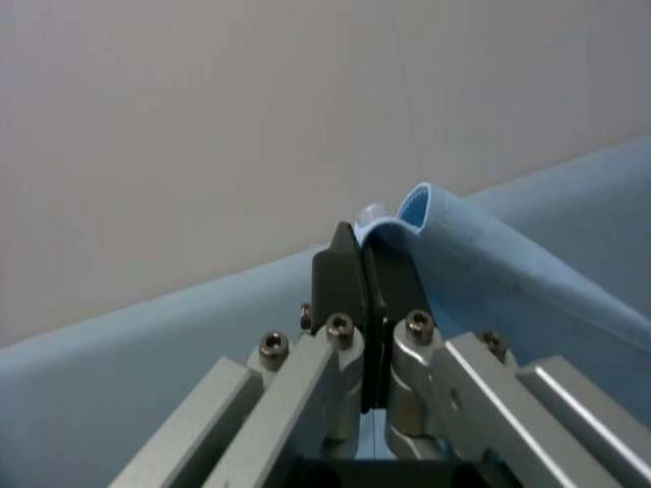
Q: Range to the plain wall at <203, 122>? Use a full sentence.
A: From the lens, the plain wall at <203, 122> is about 27.7 in away.
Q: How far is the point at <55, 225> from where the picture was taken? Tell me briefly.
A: The point at <55, 225> is at a depth of 30.7 in.
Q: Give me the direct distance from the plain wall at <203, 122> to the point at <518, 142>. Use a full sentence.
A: From the plain wall at <203, 122> to the point at <518, 142> it is 25.7 in.
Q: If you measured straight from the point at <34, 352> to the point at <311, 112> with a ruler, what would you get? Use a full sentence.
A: The point at <34, 352> and the point at <311, 112> are 30.5 in apart.
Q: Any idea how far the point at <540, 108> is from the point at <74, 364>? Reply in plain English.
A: Straight-line distance, the point at <540, 108> to the point at <74, 364>: 42.9 in.
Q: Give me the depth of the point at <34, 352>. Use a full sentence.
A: Measured from the camera, the point at <34, 352> is 30.5 in away.
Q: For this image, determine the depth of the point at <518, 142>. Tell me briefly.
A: The depth of the point at <518, 142> is 26.1 in.
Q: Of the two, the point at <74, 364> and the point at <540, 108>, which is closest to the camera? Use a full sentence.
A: Between the point at <540, 108> and the point at <74, 364>, the nearer to the camera turns out to be the point at <540, 108>.
